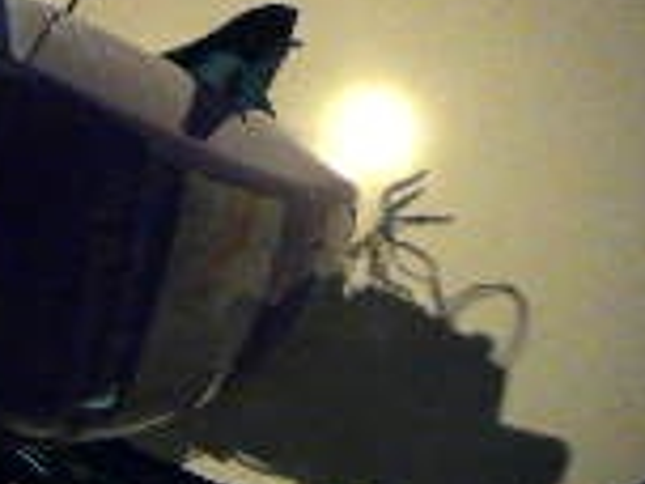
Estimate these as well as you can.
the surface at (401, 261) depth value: 20.2 centimetres.
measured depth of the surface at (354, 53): 20.6 centimetres.
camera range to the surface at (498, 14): 19.3 centimetres.
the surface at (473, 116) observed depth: 19.6 centimetres.
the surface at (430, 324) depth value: 20.0 centimetres.
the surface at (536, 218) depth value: 19.1 centimetres.
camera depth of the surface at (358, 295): 20.5 centimetres.
